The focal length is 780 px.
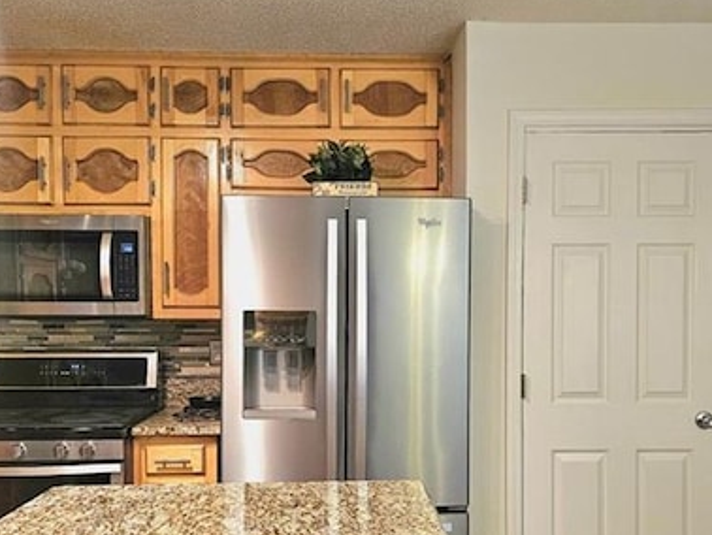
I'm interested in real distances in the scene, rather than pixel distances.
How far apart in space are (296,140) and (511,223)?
3.32 ft

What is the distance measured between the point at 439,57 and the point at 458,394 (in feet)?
4.85

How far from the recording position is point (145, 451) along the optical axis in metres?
2.98

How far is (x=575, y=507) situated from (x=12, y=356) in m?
2.51

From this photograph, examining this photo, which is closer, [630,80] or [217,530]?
[217,530]

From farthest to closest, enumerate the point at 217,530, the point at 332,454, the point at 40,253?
the point at 40,253 → the point at 332,454 → the point at 217,530

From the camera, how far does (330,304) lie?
2.78m

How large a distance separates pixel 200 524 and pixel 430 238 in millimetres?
1580

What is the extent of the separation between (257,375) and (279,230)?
544 millimetres

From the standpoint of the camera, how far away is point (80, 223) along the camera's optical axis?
10.9 ft

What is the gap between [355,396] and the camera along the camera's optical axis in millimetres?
2747

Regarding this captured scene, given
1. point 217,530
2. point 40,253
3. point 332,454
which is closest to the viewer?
point 217,530

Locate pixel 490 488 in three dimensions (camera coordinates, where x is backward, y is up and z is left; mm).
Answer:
(-2956, -860, -524)

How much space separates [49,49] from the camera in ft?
11.1

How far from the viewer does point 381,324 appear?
2788mm

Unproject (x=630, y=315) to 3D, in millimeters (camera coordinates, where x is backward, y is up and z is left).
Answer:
(-2979, -187, -1061)

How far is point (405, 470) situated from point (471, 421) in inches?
14.5

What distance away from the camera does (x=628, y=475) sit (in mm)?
2934

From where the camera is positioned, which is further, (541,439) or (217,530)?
(541,439)

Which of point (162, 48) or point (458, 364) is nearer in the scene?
point (458, 364)

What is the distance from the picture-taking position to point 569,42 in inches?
120

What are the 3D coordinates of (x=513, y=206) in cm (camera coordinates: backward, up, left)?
(-301, 23, -61)

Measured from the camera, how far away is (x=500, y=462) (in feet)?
9.71
